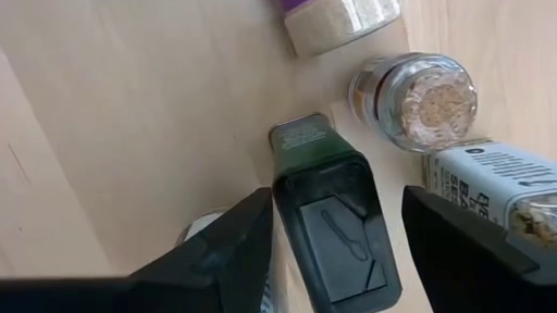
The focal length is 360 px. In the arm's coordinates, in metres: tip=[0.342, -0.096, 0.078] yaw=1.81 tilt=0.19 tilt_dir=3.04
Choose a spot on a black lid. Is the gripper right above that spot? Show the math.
Black lid: pixel (335, 234)
Where the gripper would land: (335, 205)
Gap right in the image ~ 0.001 m
Gap up in the image ~ -0.010 m
Image right, in the arm's axes = (cos(yaw), sin(yaw)) = (cos(1.81), sin(1.81)) = (-0.237, 0.972)
Image up, in the arm's axes = (-sin(yaw), cos(yaw)) = (-0.972, -0.237)
Move = gap right * image right + gap up * image up = 0.001 * (-0.237, 0.972) + (-0.010) * (-0.972, -0.237) = (0.009, 0.003) m
New position = tip + move = (0.342, -0.096) + (0.009, 0.003) = (0.351, -0.093) m
Length of the move = sqrt(0.009**2 + 0.003**2) = 0.009 m
Lined up (within 0.02 m)? 0.009 < 0.02, so yes
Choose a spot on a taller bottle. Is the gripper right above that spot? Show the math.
Taller bottle: pixel (521, 195)
Where the gripper would land: (335, 205)
Gap right in the image ~ 0.069 m
Gap up in the image ~ -0.003 m
Image right, in the arm's axes = (cos(yaw), sin(yaw)) = (cos(1.81), sin(1.81)) = (-0.237, 0.972)
Image up, in the arm's axes = (-sin(yaw), cos(yaw)) = (-0.972, -0.237)
Move = gap right * image right + gap up * image up = 0.069 * (-0.237, 0.972) + (-0.003) * (-0.972, -0.237) = (-0.013, 0.068) m
New position = tip + move = (0.342, -0.096) + (-0.013, 0.068) = (0.329, -0.028) m
Length of the move = sqrt((-0.013)**2 + 0.068**2) = 0.069 m
Lined up (within 0.02 m)? 0.069 >= 0.02, so no
